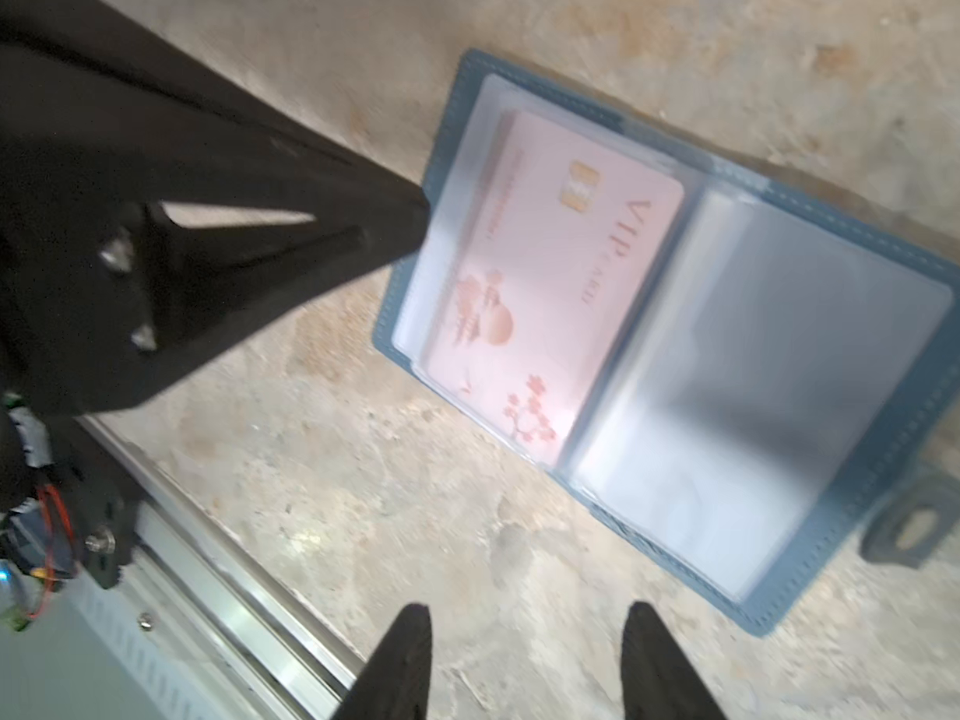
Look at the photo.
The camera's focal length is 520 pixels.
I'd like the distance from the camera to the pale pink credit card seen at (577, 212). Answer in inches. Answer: It's about 6.0 in away.
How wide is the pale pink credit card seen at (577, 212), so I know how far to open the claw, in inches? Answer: The pale pink credit card seen at (577, 212): about 2.3 in.
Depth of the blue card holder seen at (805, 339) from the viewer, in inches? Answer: Close to 5.3 in.
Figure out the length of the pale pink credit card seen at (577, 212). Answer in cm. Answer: About 8.9 cm.
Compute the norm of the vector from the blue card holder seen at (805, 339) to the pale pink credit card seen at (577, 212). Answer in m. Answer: The distance is about 0.069 m.
